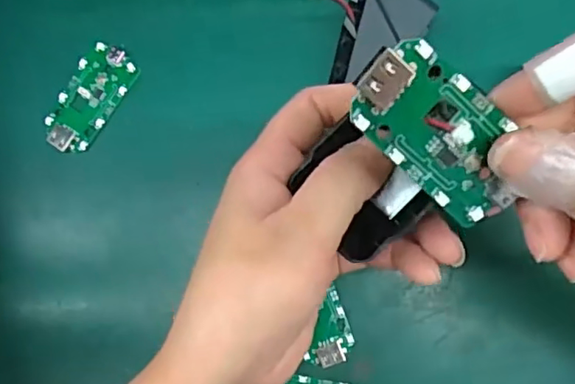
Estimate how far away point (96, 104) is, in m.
0.315
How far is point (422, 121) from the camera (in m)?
0.164
